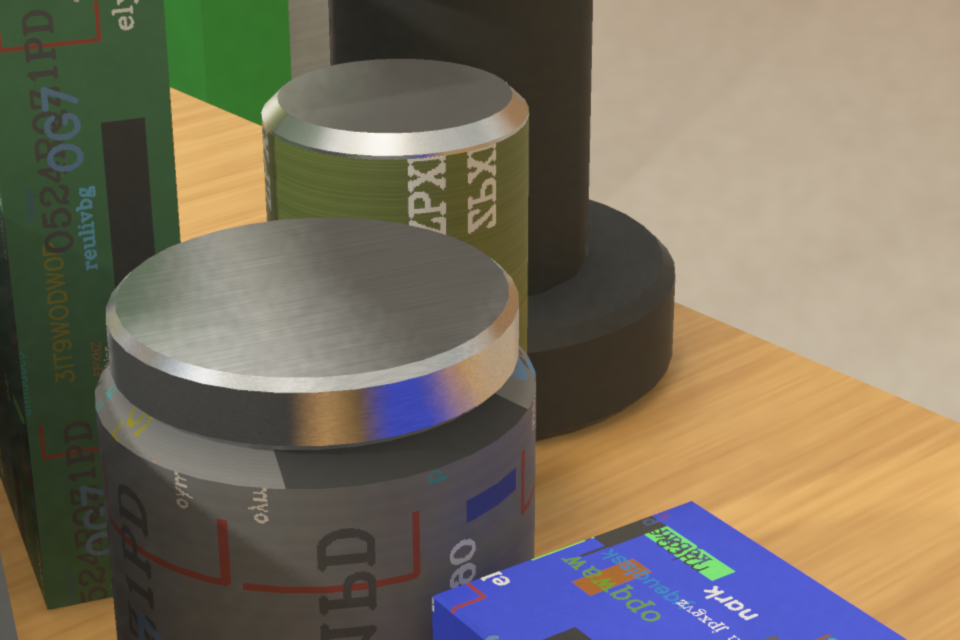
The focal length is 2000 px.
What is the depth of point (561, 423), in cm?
58.3
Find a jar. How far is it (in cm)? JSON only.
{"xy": [312, 432], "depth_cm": 36.5}
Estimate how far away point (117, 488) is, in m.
0.390
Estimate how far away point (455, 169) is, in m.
0.471
